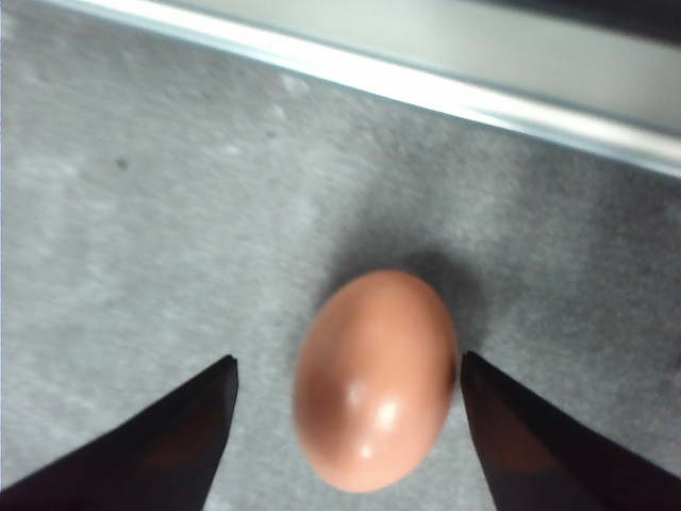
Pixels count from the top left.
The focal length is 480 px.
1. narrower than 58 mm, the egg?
Yes.
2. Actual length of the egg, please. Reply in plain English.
Somewhere around 58 mm.
